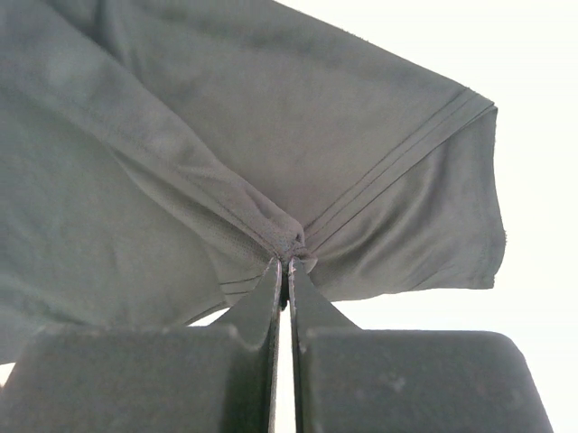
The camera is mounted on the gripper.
* **distance the spot at (553, 117) to the spot at (461, 78) (centimetres):** 7.4
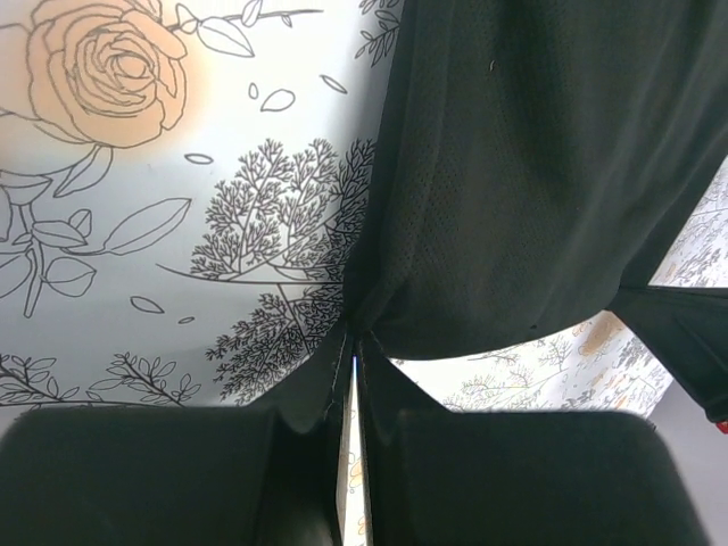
* **distance the spot at (676, 163) to the spot at (201, 127) (centimetres):** 24.0
